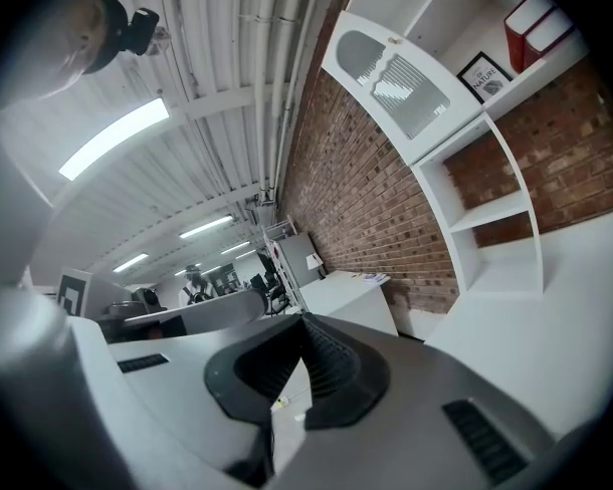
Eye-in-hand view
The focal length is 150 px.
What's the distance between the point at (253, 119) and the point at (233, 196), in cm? 162.0 centimeters
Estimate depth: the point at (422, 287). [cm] 90.3 centimeters
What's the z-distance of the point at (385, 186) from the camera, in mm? 886 millimeters
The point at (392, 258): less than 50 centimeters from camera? No
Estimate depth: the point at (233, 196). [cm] 280.1 centimeters
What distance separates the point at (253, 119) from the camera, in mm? 1530 millimeters
